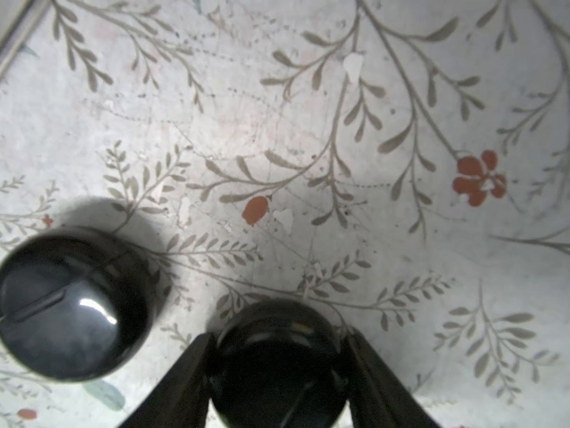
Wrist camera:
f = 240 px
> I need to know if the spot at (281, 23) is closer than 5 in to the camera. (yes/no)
Yes.
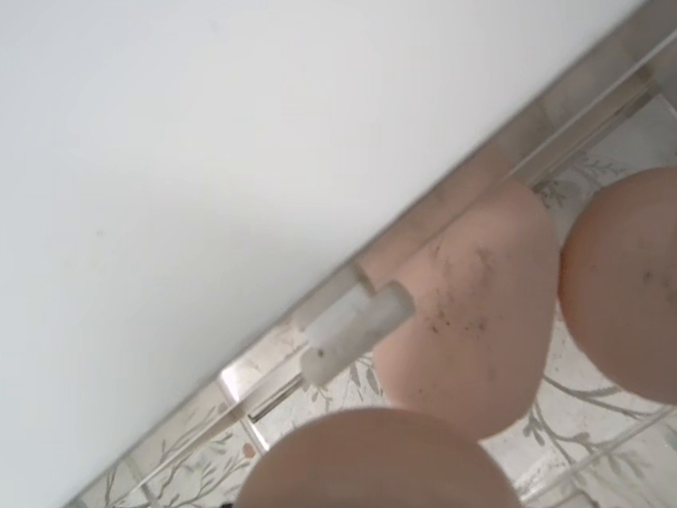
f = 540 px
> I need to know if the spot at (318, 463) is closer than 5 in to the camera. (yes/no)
Yes.
